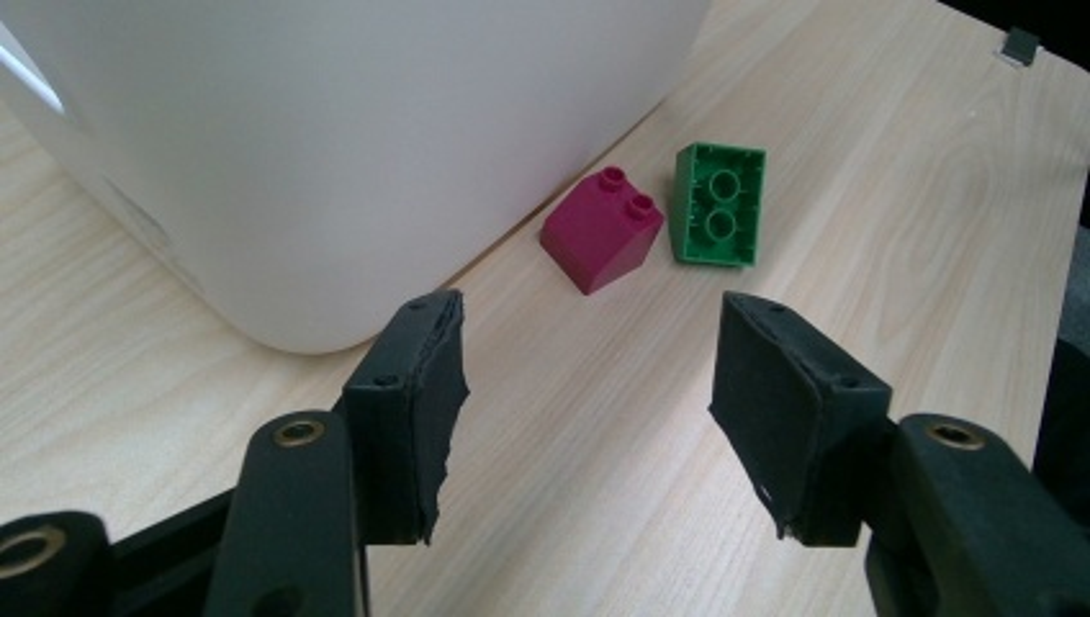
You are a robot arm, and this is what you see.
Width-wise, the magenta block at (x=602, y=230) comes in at 4.2cm.
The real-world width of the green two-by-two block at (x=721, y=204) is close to 3.7cm.
